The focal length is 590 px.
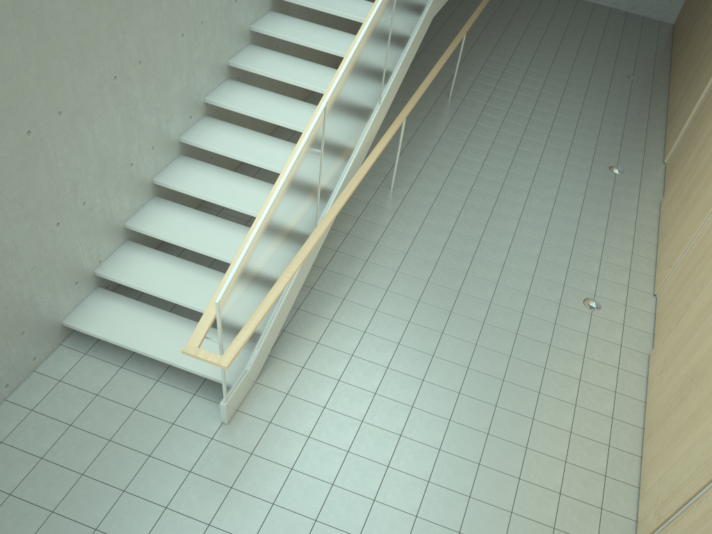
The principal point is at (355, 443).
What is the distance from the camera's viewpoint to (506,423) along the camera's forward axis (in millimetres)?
4846

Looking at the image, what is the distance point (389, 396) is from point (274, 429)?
1.00 m

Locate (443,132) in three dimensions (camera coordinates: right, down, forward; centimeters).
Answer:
(114, -404, 767)

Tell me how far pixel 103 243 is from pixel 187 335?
105cm

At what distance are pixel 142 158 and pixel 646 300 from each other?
4.98 m

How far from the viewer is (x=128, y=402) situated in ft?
14.8

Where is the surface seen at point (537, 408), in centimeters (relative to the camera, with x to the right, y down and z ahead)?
(154, -30, 499)

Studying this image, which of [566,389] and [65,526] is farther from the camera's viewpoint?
[566,389]

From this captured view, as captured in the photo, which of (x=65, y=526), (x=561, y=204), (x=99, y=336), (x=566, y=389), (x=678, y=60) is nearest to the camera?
(x=65, y=526)

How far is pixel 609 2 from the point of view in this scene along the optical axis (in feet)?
37.6

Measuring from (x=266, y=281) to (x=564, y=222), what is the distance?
13.6ft

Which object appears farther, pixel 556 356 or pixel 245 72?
pixel 245 72

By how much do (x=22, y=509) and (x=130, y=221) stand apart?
8.51 ft

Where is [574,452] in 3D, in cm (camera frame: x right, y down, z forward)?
(176, 7, 475)

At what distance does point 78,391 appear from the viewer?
4.50 meters

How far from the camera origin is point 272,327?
185 inches

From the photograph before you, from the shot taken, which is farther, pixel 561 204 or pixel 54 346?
pixel 561 204

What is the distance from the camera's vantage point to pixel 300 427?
4.56 meters

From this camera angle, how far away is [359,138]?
17.2 ft

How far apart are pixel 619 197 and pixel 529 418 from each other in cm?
406

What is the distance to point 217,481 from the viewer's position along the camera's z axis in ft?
13.7

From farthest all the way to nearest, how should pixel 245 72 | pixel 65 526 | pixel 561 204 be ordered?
pixel 561 204, pixel 245 72, pixel 65 526

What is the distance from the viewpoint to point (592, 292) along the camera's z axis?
6042 millimetres
